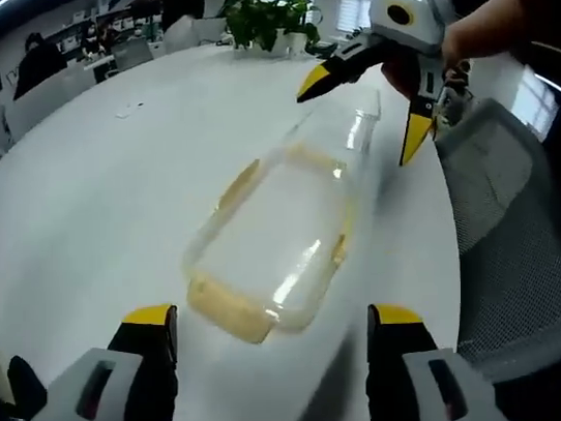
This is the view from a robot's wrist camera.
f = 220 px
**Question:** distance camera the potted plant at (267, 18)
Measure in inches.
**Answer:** 20.8

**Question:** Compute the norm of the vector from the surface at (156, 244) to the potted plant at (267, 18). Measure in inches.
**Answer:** 30.5

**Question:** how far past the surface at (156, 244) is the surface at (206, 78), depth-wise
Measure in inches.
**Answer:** 12.6

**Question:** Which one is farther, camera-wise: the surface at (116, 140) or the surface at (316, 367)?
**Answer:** surface at (116, 140)

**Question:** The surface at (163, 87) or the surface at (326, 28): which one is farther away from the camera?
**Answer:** surface at (326, 28)

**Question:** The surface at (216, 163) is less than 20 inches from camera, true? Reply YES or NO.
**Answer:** YES.

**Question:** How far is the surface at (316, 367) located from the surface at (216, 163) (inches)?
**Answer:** 8.9

